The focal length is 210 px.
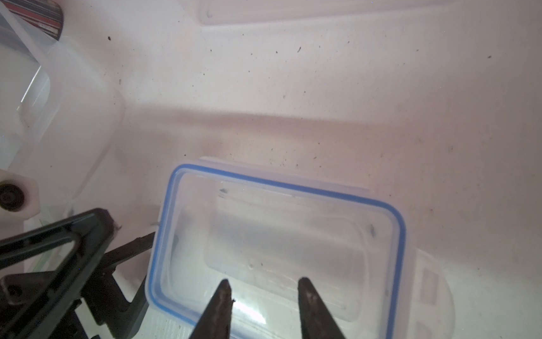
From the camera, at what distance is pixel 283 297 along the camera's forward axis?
0.517 ft

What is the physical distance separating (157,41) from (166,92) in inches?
2.38

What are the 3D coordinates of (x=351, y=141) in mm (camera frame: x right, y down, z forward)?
(58, -19, 156)

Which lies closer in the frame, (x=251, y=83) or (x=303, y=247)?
(x=303, y=247)

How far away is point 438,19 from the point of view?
0.151 m

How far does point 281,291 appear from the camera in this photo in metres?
0.158

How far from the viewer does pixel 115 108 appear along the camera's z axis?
0.767ft

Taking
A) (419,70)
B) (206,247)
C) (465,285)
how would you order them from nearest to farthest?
(465,285)
(419,70)
(206,247)

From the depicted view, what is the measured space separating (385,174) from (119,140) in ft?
0.844

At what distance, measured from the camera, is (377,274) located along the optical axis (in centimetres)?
14.2

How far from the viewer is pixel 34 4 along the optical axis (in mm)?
261

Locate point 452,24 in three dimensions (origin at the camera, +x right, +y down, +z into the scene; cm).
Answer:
(12.2, -9.1, 14.8)

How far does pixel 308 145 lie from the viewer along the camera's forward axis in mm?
165

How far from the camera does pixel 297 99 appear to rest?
0.565 ft

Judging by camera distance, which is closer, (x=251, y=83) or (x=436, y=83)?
(x=436, y=83)

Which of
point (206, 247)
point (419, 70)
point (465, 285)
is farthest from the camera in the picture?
point (206, 247)

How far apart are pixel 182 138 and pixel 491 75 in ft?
0.763

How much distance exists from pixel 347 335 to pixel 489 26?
0.208 m

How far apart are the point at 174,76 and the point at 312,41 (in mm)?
138

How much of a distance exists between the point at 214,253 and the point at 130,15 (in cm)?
27.3

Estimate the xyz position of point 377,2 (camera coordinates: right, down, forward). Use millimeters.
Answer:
(80, -117, 164)

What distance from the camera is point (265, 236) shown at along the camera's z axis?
0.547 ft

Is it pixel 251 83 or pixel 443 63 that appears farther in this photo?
pixel 251 83
